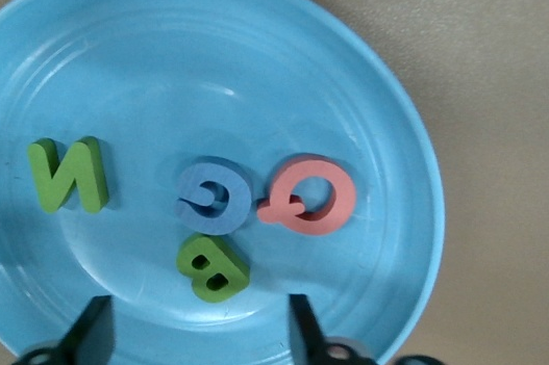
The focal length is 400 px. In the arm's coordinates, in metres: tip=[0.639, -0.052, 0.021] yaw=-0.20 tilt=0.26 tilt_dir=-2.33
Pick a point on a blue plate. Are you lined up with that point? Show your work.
Blue plate: at (174, 60)
Going straight down, the gripper lands at: (204, 293)
Error right in the picture ≈ -0.009 m
Error up in the picture ≈ 0.097 m
Picture right, in the arm's axes = (cos(yaw), sin(yaw)) = (cos(-0.20), sin(-0.20)) = (0.980, -0.199)
Picture up, in the arm's axes = (-sin(yaw), cos(yaw)) = (0.199, 0.980)
Move = error right × picture right + error up × picture up = -0.009 × (0.980, -0.199) + 0.097 × (0.199, 0.980) = (0.010, 0.097) m
Goal = tip + move = (0.639, -0.052) + (0.010, 0.097) = (0.649, 0.045) m
Length of the move = √(0.010² + 0.097²) = 0.098 m
Lined up (within 0.02 m)? 0.098 ≥ 0.02, so no
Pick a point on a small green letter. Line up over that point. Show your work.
Small green letter: at (81, 170)
Going straight down, the gripper lands at: (204, 293)
Error right in the picture ≈ -0.050 m
Error up in the picture ≈ 0.054 m
Picture right, in the arm's axes = (cos(yaw), sin(yaw)) = (cos(-0.20), sin(-0.20)) = (0.980, -0.199)
Picture up, in the arm's axes = (-sin(yaw), cos(yaw)) = (0.199, 0.980)
Move = error right × picture right + error up × picture up = -0.050 × (0.980, -0.199) + 0.054 × (0.199, 0.980) = (-0.038, 0.063) m
Goal = tip + move = (0.639, -0.052) + (-0.038, 0.063) = (0.601, 0.011) m
Length of the move = √((-0.038)² + 0.063²) = 0.074 m
Lined up already (within 0.02 m)? 0.074 ≥ 0.02, so no
